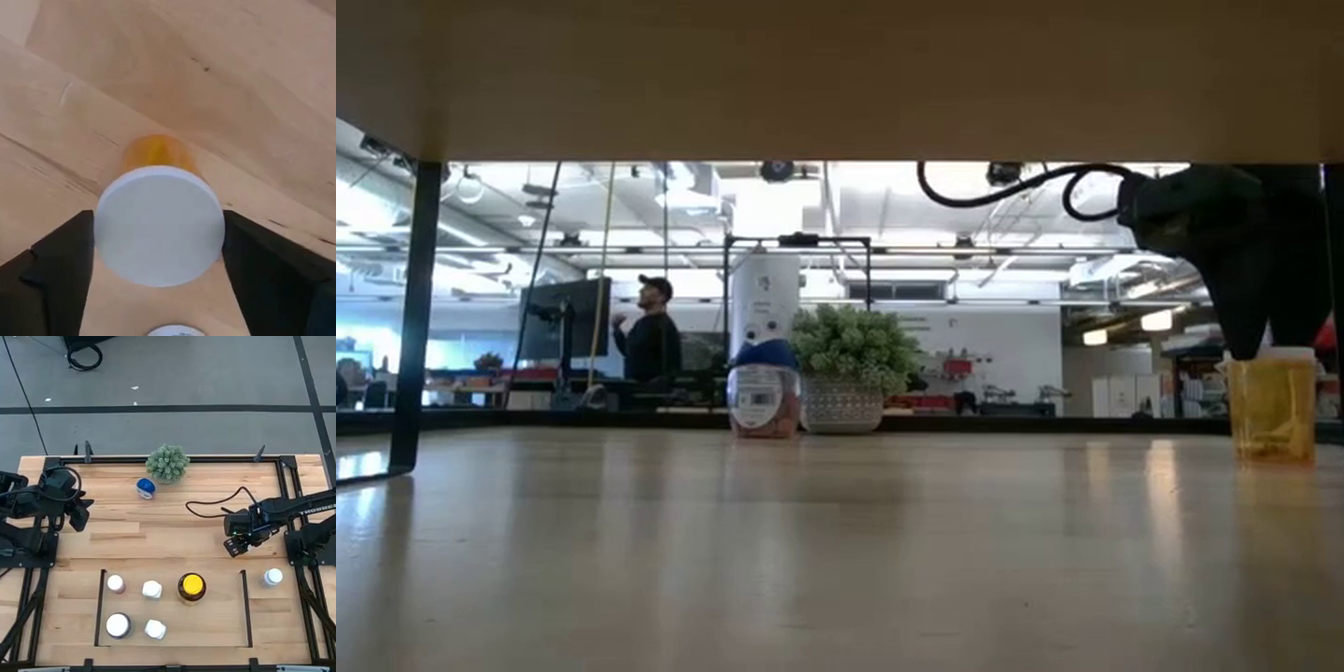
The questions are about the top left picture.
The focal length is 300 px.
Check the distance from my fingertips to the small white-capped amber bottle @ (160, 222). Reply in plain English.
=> Distance from the fingertips to the small white-capped amber bottle @ (160, 222): 12 mm.
